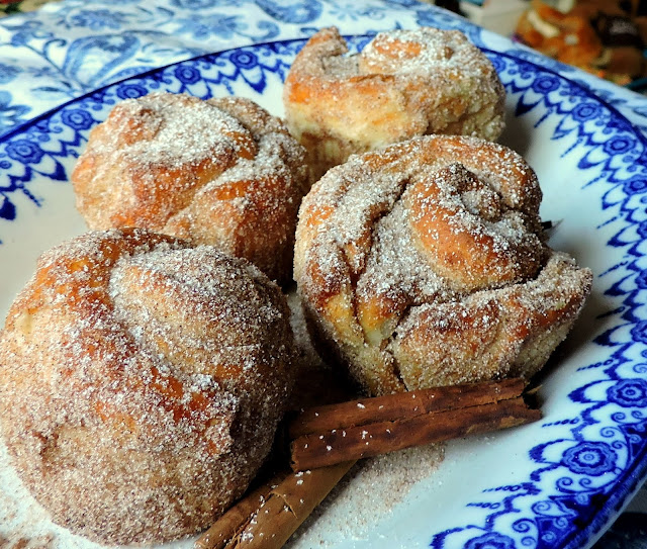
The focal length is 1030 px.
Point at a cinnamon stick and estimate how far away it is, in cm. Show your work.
Pixel: (404, 421)
Endpoints: (291, 443), (524, 400)
Size in pixels = √((524 − 291)² + (443 − 400)²) = 237 px
Physical size ≈ 6.5 cm
Distance from the camera = focal length × physical size / size in pixels = 1030 × 6.5 / 237 = 28.2 cm
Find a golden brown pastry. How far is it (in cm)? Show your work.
Pixel: (434, 267)
Endpoints: (296, 233), (583, 301)
Size in pixels = √((583 − 296)² + (301 − 233)²) = 295 px
Physical size ≈ 8.3 cm
Distance from the camera = focal length × physical size / size in pixels = 1030 × 8.3 / 295 = 29.0 cm
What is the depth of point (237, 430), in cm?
26.0
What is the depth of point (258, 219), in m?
0.328
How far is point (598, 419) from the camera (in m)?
0.272
